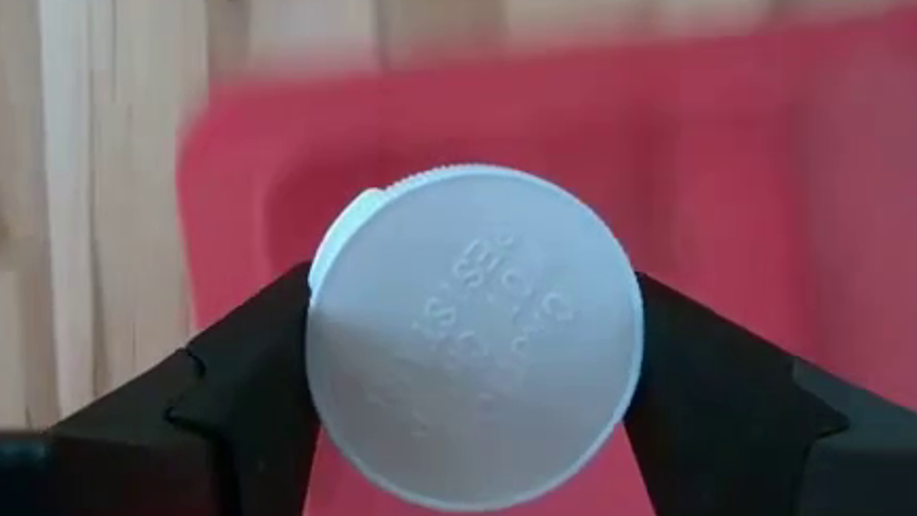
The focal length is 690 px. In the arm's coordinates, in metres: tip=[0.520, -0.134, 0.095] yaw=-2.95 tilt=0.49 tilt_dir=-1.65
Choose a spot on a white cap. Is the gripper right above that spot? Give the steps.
White cap: pixel (479, 327)
Going straight down, the gripper lands at: (479, 304)
Error right in the image ≈ -0.005 m
Error up in the image ≈ -0.002 m
Image right, in the arm's axes = (cos(yaw), sin(yaw)) = (cos(-2.95), sin(-2.95)) = (-0.982, -0.190)
Image up, in the arm's axes = (-sin(yaw), cos(yaw)) = (0.190, -0.982)
Move = error right × image right + error up × image up = -0.005 × (-0.982, -0.190) + (-0.002) × (0.190, -0.982) = (0.005, 0.003) m
Target = tip + move = (0.520, -0.134) + (0.005, 0.003) = (0.525, -0.131) m
Length of the move = √(0.005² + 0.003²) = 0.006 m
Lined up (within 0.02 m)? 0.006 < 0.02, so yes
